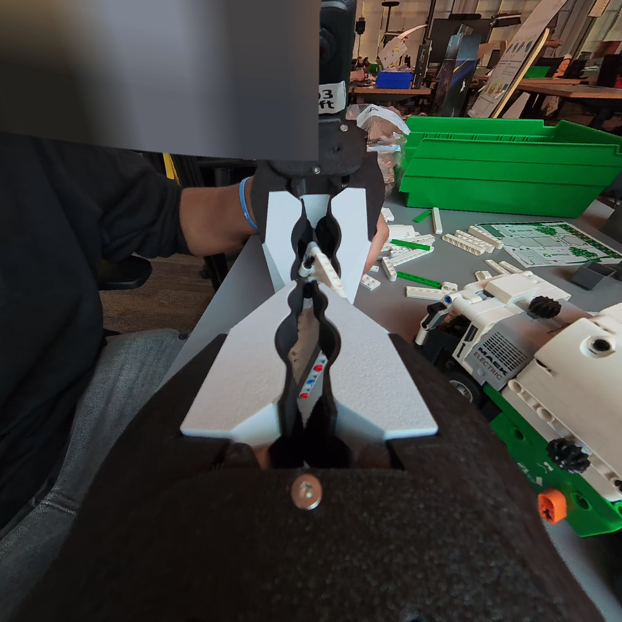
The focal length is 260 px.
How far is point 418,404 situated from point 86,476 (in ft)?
1.246

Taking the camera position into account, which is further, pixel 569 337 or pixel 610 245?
pixel 610 245

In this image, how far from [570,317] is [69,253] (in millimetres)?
416

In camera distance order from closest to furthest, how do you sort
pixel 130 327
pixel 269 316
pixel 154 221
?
pixel 269 316 < pixel 154 221 < pixel 130 327

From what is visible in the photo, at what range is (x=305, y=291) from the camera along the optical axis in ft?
0.475

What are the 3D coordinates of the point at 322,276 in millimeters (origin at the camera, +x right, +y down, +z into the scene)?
(7, -21, 161)

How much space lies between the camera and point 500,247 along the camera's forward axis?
0.344 meters

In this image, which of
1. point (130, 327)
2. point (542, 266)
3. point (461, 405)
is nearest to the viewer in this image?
point (461, 405)

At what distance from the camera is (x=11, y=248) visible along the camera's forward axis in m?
0.220

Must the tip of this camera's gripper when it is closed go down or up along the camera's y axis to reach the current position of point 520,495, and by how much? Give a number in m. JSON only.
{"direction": "down", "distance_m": 0.052}

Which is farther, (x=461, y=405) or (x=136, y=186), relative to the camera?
(x=136, y=186)

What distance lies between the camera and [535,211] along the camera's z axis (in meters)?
0.415

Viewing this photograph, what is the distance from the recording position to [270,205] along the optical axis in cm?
18.5

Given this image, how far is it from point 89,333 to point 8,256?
11.2 centimetres

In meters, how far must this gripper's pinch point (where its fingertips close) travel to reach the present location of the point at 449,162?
0.368

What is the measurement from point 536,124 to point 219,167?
841mm

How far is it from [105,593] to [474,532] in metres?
0.058

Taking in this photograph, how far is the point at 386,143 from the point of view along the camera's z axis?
44.2 cm

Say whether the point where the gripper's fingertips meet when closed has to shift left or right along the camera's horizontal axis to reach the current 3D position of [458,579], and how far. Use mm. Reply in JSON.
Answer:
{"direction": "right", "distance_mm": 23}

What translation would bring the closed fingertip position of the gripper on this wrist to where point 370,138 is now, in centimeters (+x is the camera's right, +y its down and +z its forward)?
(10.5, -28.6, 30.3)

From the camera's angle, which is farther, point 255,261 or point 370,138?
point 370,138

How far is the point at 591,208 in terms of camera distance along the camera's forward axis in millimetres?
443

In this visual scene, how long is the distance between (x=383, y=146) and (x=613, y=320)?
42.8cm

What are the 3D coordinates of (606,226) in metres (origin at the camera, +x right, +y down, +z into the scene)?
(0.425, -0.121, 0.375)

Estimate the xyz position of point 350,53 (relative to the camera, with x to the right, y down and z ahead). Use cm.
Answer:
(2.2, -14.3, 14.5)

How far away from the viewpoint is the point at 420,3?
182.85 inches

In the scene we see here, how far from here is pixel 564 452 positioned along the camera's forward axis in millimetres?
111
